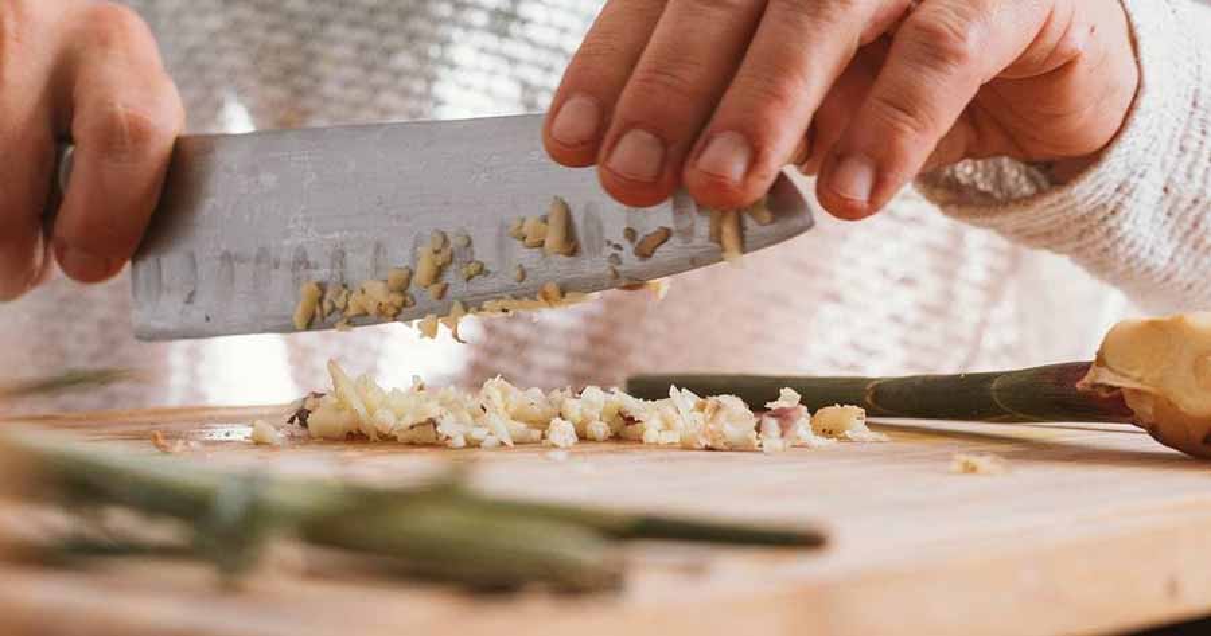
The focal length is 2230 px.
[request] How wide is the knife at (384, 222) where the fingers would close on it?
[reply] 0.049 m
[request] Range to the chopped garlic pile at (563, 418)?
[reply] 0.538 m
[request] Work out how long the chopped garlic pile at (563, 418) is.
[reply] 0.138 m
